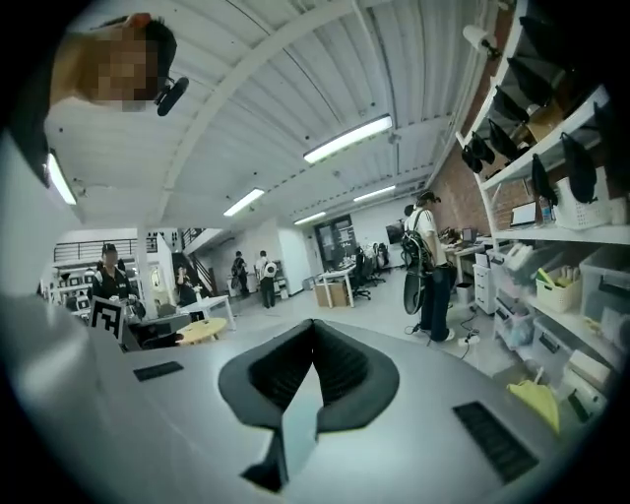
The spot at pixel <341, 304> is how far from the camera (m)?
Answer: around 3.062 m
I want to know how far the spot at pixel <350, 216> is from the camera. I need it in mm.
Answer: around 5387 mm
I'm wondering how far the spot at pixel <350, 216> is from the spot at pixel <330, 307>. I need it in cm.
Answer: around 352.9 cm
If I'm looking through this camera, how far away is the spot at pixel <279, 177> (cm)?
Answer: around 283.9 cm
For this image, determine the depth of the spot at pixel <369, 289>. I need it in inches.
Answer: around 146.1 in
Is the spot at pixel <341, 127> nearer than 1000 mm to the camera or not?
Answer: no
